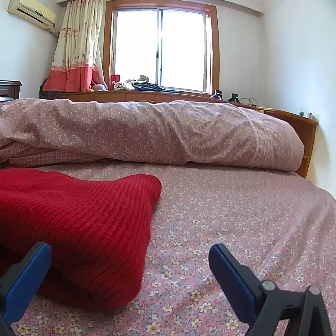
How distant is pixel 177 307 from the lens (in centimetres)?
13.5

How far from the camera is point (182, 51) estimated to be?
2.393m

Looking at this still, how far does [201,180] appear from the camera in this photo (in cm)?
44.1

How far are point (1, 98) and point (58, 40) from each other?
132.5 centimetres

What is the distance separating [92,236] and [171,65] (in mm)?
2803

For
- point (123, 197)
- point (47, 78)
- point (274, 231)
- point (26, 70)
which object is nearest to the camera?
point (123, 197)

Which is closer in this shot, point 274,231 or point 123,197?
point 123,197

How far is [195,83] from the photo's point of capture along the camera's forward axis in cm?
254.5

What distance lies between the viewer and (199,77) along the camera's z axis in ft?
8.247

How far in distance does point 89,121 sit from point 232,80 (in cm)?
253.6

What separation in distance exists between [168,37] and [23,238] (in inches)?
117.17

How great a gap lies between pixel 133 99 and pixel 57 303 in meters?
2.223

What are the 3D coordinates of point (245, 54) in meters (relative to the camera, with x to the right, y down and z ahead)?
(1.213, -1.655, 2.259)

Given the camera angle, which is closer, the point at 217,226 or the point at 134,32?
the point at 217,226

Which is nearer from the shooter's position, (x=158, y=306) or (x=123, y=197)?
(x=158, y=306)

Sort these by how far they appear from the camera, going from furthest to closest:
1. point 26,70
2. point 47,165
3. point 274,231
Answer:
point 26,70 > point 47,165 > point 274,231

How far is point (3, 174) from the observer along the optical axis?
0.174m

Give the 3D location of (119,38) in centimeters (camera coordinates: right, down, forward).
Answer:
(-60.0, -197.4, 231.9)

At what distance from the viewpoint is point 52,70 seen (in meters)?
1.989

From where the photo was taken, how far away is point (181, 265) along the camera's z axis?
0.190 metres

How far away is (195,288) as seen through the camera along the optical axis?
159mm

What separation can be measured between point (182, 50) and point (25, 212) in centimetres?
289.0

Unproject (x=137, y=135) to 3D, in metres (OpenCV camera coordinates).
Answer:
(-0.075, -0.083, 0.470)
